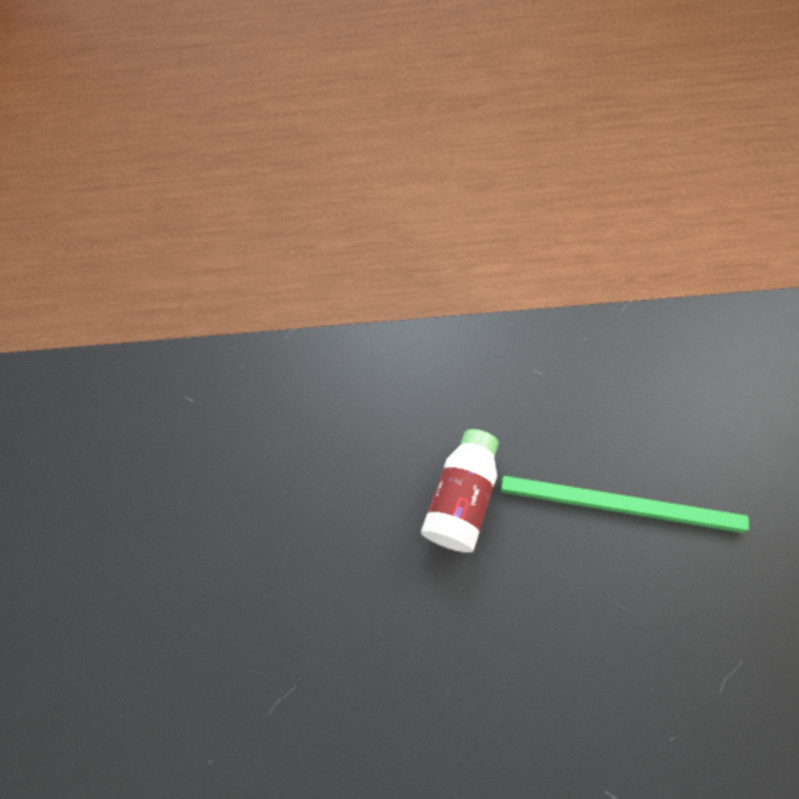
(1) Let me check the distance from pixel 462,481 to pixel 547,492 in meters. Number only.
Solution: 0.078
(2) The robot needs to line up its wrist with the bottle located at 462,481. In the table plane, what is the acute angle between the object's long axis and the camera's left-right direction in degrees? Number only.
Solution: 70
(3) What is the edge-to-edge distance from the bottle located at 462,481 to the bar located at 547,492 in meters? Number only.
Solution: 0.009
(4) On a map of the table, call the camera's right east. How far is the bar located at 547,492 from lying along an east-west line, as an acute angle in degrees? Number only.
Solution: 11
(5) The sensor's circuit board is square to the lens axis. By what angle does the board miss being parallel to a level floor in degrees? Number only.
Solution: 27
